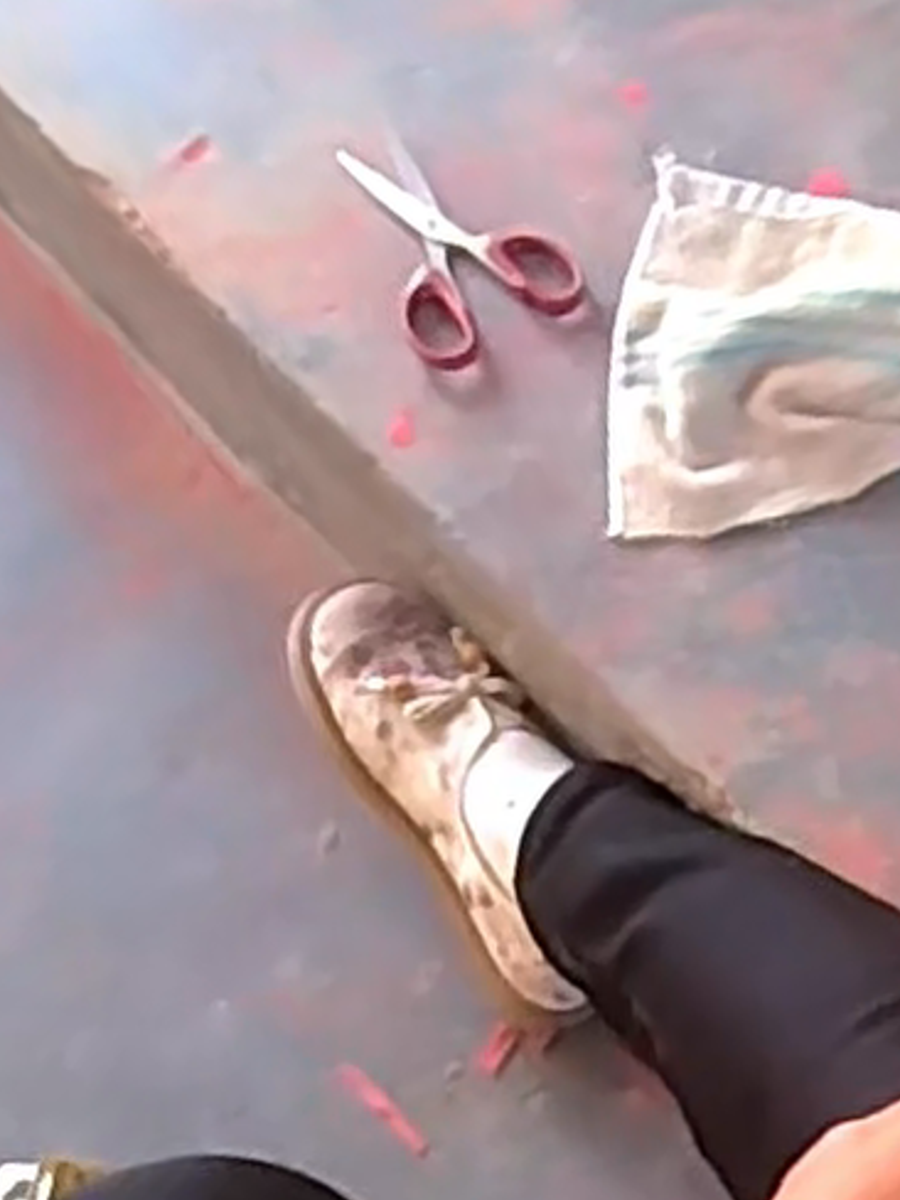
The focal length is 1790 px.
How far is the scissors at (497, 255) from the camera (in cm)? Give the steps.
Edge pixels: (395, 141), (480, 359)
True size across the view ≈ 11.1 cm
Size in pixels = √((480 - 395)² + (359 - 141)²) = 234 px
Depth = focal length × true size / size in pixels = 1790 × 11.1 / 234 = 84.9 cm
